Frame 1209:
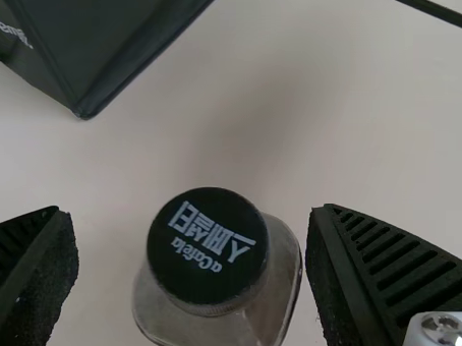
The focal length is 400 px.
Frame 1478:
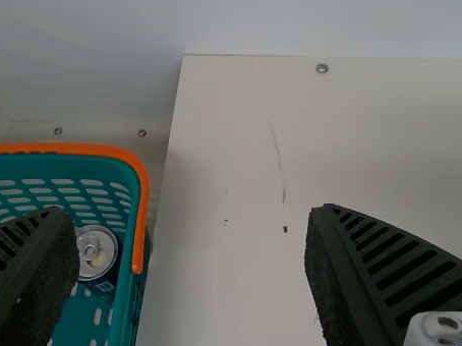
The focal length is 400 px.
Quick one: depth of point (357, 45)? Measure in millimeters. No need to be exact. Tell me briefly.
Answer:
464 millimeters from the camera.
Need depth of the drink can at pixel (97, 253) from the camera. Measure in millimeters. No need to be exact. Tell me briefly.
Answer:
I'd estimate 364 millimeters.
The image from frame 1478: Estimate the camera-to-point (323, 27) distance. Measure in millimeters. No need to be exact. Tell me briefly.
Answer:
Depth: 447 millimeters.
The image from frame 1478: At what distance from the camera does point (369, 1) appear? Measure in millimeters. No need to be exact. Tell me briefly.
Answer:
Maybe 413 millimeters.
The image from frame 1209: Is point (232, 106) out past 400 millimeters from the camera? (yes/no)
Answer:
no
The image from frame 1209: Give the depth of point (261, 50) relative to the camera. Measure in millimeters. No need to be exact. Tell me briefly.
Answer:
Estimated at 368 millimeters.
